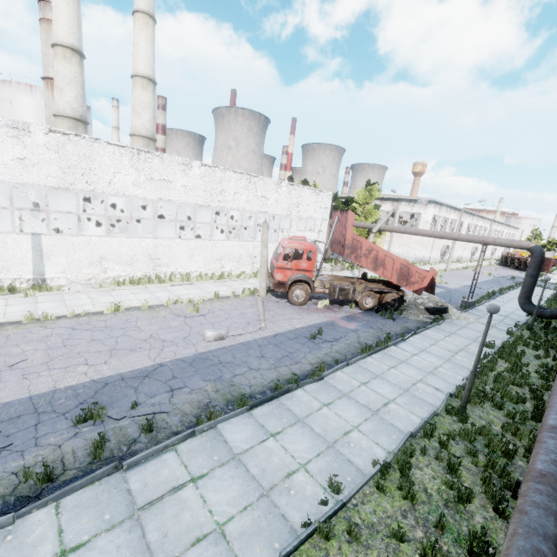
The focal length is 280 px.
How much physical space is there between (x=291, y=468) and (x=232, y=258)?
17.8 m

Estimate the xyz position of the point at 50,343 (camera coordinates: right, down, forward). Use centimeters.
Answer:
(-777, 221, 951)

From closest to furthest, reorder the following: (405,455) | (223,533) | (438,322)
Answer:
(223,533) < (405,455) < (438,322)

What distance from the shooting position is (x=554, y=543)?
3816 mm

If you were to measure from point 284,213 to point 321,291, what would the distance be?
1038cm

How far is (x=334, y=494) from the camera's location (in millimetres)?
5352

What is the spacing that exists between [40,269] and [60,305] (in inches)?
142

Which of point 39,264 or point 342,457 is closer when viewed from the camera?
point 342,457

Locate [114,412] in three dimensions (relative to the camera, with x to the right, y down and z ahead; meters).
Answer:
(-3.98, 3.24, 6.75)

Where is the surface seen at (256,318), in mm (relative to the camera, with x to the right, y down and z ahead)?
(-1106, 2017, 13883)

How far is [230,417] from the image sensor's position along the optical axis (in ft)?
23.0

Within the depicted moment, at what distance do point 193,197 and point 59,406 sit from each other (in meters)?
15.0

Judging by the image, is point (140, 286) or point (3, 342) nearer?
point (3, 342)

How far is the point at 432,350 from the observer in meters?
12.7

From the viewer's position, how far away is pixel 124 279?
16.5 meters

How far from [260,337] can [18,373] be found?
770cm

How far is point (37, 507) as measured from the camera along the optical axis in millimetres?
4570

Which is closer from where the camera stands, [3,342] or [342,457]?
[342,457]

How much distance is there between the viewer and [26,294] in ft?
42.9

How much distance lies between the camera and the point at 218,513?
485cm

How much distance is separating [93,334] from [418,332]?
14.8 metres

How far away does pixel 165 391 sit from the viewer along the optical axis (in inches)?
308

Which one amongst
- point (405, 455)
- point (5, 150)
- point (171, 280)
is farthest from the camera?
point (171, 280)
